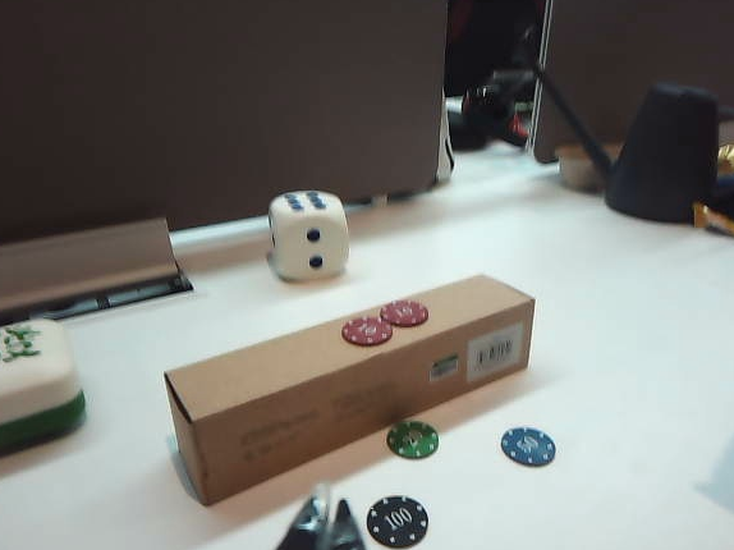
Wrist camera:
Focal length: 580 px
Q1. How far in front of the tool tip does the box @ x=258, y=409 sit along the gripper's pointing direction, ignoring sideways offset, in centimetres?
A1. The gripper's remaining advance to be level with the box @ x=258, y=409 is 22.3 cm.

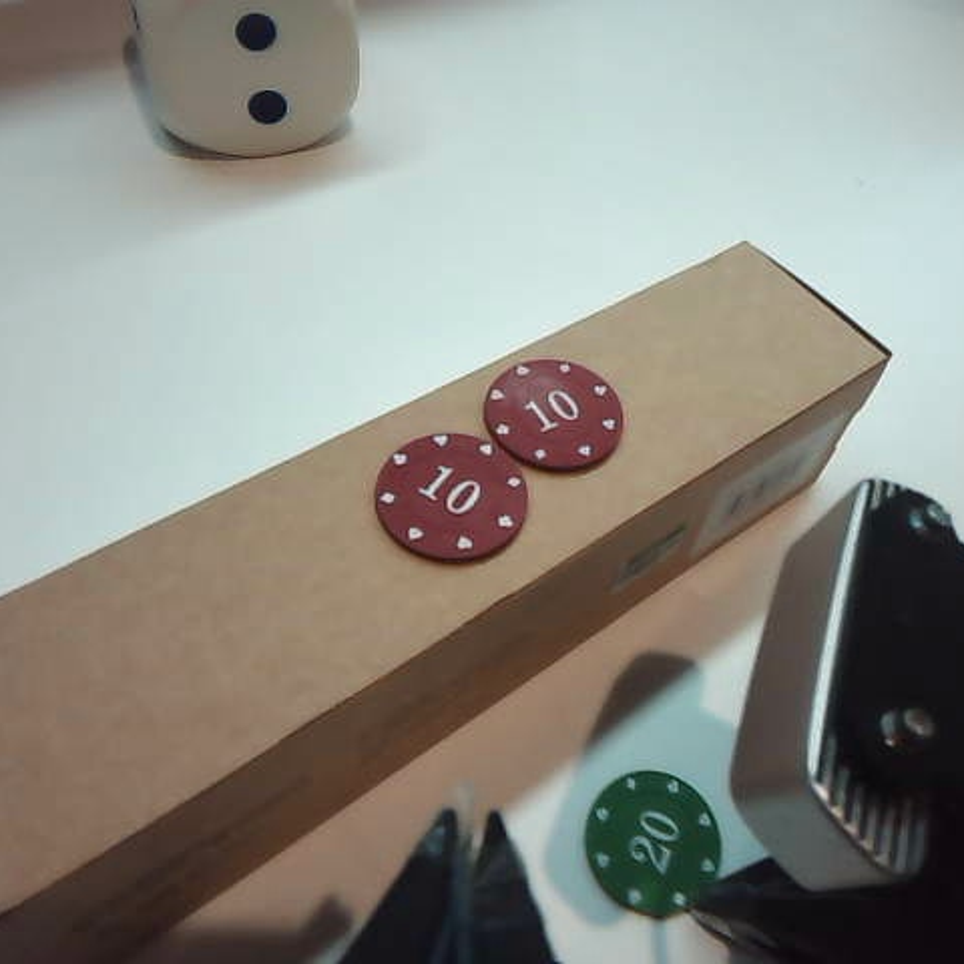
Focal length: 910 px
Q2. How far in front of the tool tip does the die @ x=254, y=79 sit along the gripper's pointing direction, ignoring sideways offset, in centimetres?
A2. The gripper's remaining advance to be level with the die @ x=254, y=79 is 33.3 cm.

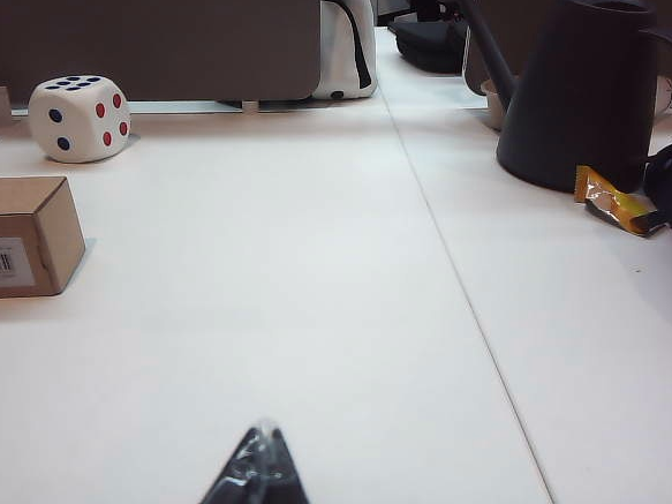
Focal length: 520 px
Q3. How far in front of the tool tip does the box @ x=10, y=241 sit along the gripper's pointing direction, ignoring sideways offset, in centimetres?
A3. The gripper's remaining advance to be level with the box @ x=10, y=241 is 23.4 cm.

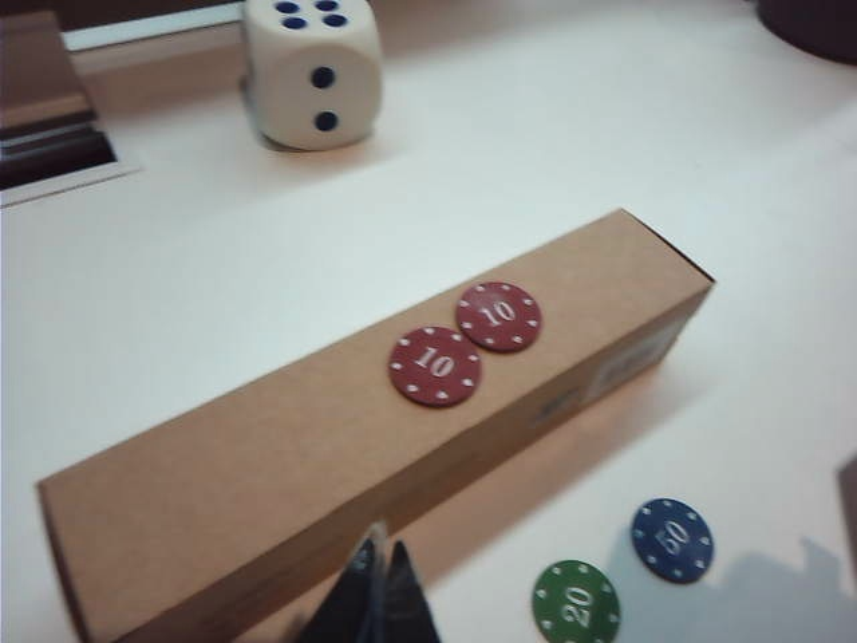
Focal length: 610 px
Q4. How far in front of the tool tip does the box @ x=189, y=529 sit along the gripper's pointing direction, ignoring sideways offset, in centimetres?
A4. The gripper's remaining advance to be level with the box @ x=189, y=529 is 7.8 cm.

